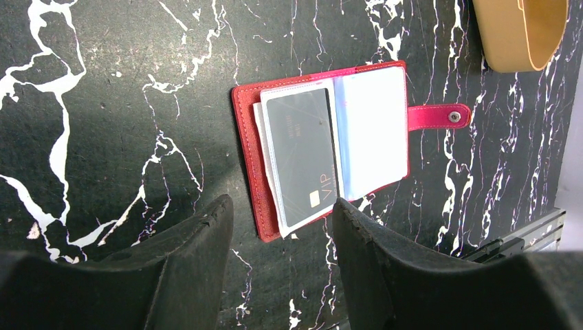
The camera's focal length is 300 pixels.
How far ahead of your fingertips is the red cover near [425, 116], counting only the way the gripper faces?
Around 121 millimetres.

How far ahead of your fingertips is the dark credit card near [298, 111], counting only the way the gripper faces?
Around 69 millimetres.

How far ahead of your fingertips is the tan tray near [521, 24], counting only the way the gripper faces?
Around 192 millimetres.

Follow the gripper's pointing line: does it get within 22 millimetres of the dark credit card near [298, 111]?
Yes.

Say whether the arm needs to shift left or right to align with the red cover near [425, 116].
Right.

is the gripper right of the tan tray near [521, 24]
No.

